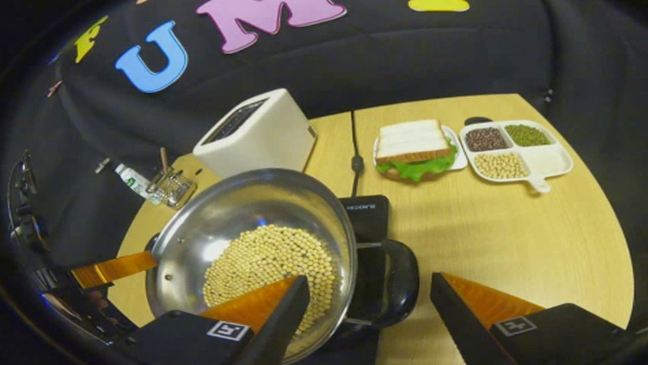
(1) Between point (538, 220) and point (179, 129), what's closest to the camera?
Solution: That would be point (538, 220).
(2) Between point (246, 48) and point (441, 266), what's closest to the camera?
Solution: That would be point (441, 266).
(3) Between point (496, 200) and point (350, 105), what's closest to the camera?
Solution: That would be point (496, 200).
